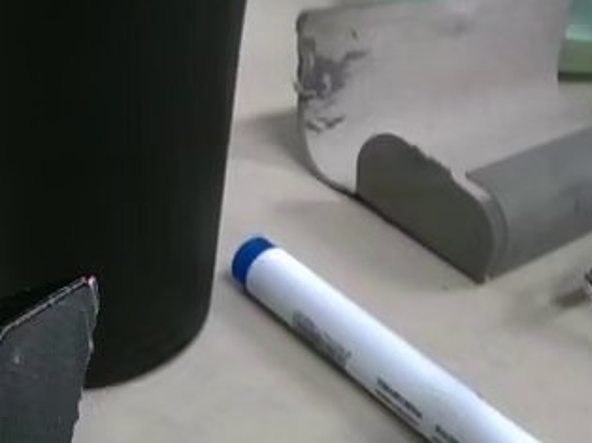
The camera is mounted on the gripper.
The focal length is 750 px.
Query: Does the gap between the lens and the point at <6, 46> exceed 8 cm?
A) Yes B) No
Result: A) Yes
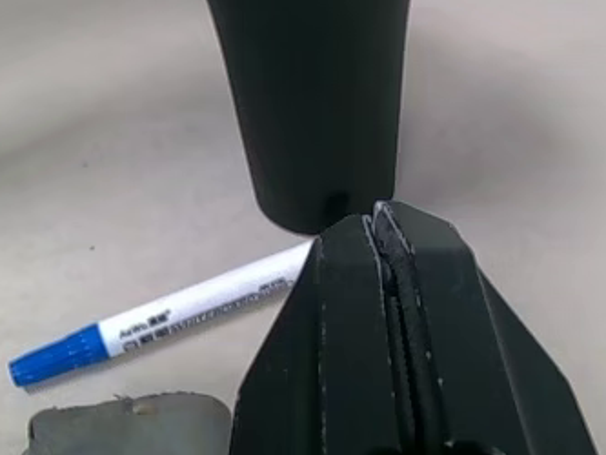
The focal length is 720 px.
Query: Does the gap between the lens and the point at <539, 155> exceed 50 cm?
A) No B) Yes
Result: A) No
